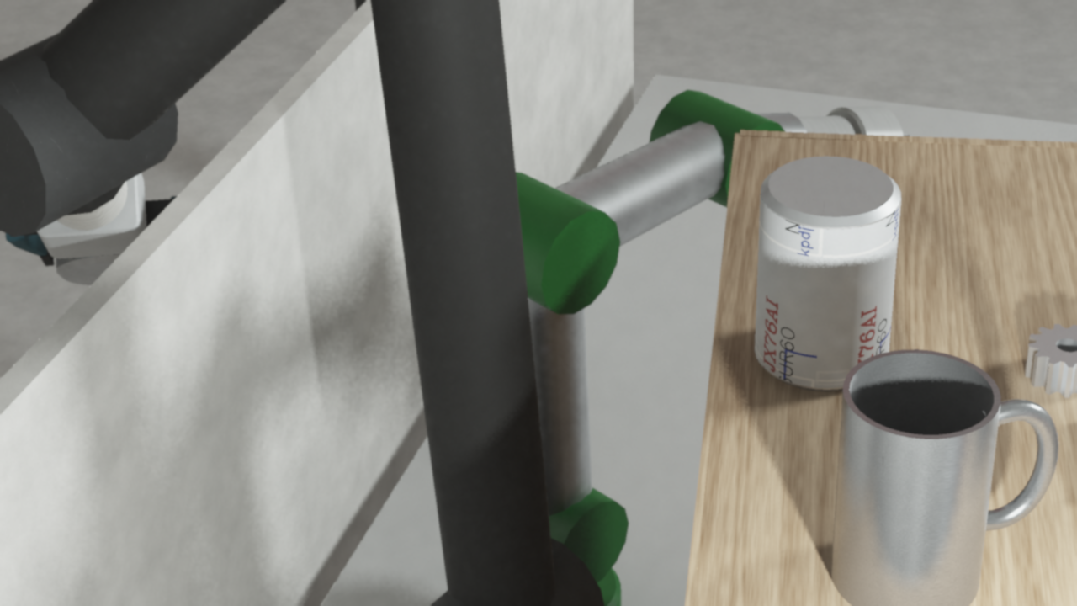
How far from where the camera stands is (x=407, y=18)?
3.784ft

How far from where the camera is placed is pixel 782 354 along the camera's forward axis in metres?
1.078

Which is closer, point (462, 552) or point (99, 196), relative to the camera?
point (99, 196)

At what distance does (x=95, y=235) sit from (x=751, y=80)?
120.39 inches

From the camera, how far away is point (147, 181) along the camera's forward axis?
156.86 inches

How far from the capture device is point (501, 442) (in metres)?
1.304

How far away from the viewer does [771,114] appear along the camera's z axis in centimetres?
162.7

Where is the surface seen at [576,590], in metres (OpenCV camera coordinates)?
(0.027, 0.205, 1.416)

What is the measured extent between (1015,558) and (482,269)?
409mm

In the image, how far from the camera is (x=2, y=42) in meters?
4.563

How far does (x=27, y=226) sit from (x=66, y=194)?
1.33 inches

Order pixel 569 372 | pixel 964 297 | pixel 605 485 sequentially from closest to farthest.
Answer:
1. pixel 964 297
2. pixel 569 372
3. pixel 605 485

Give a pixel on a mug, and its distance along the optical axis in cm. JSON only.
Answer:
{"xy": [924, 482], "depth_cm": 88.0}

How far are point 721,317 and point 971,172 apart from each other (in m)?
0.240

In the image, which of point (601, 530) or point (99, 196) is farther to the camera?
point (601, 530)

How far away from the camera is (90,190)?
1194 mm

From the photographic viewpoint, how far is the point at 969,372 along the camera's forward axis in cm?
91.4

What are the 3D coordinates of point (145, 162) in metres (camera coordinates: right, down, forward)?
(-0.243, -0.087, 1.230)
